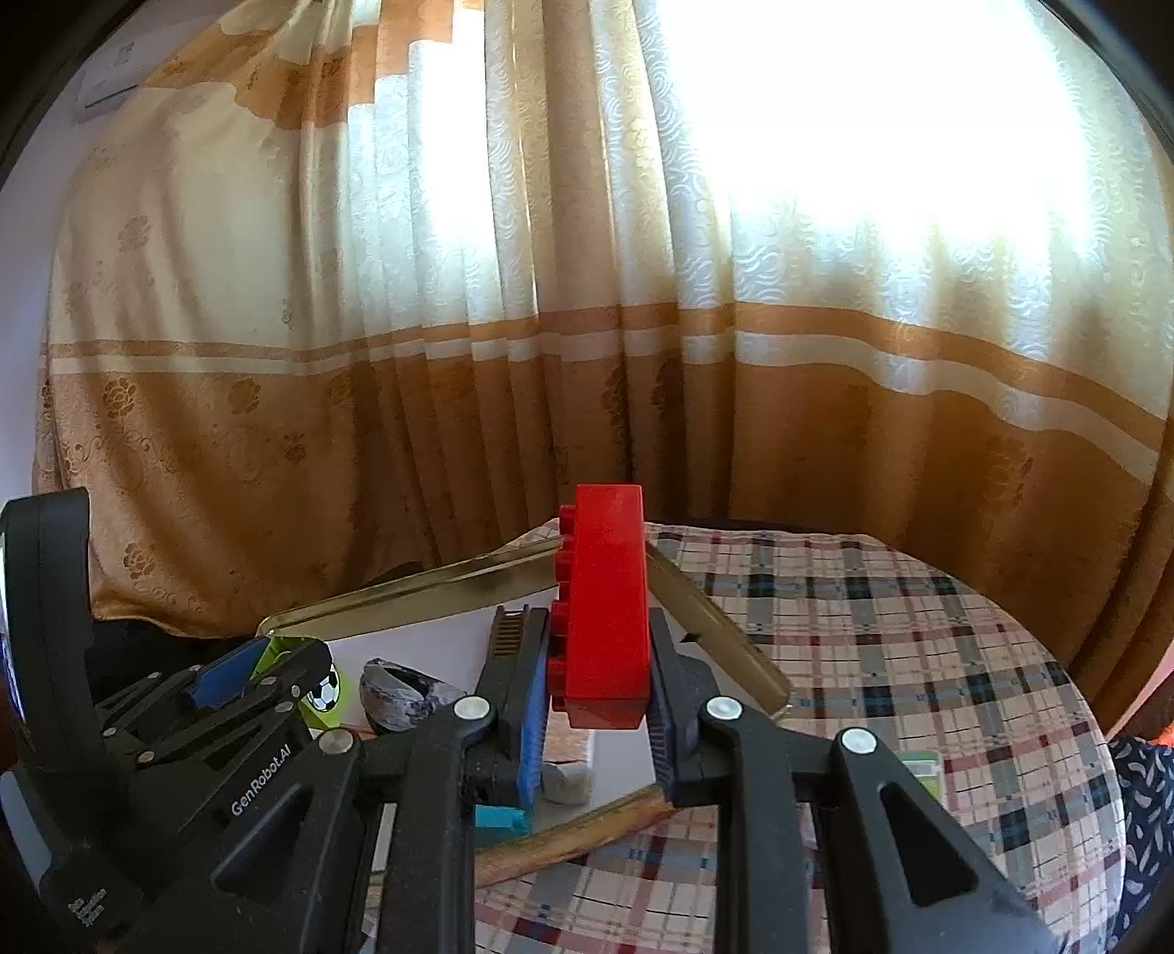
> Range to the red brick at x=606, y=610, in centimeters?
About 10.4 centimeters
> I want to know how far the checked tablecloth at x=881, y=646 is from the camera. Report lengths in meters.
About 0.257 meters
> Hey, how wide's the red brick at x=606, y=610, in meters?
About 0.019 meters
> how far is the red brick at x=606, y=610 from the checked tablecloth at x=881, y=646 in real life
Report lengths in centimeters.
About 26.2 centimeters
